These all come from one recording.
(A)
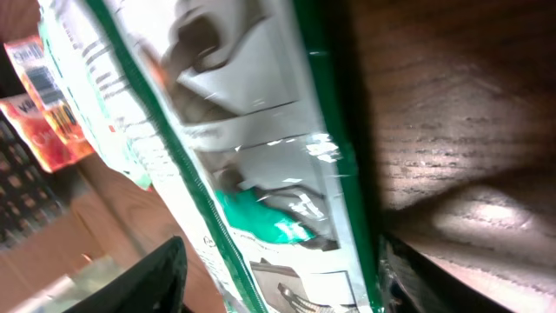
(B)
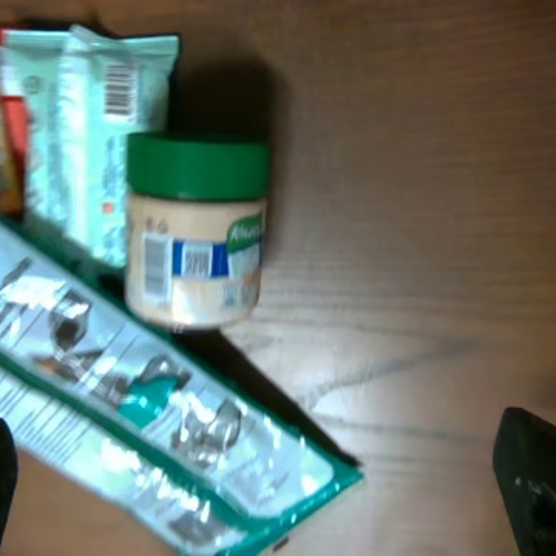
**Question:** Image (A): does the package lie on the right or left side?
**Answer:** left

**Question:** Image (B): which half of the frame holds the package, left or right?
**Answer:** left

